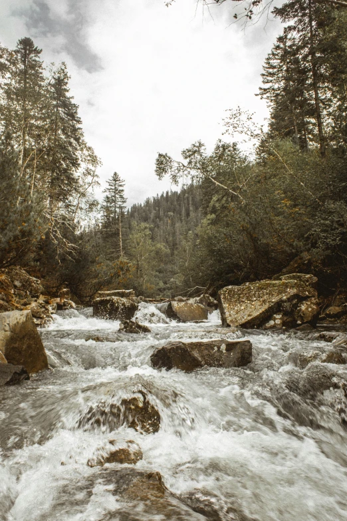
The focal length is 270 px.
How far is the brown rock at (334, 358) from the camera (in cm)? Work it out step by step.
Endpoints: (321, 360), (345, 360)
Actual size ≈ 40.3 cm
Size in pixels = 345 - 321 = 24 px
Depth = focal length · actual size / size in pixels = 270 · 40.3 / 24 = 453.4 cm
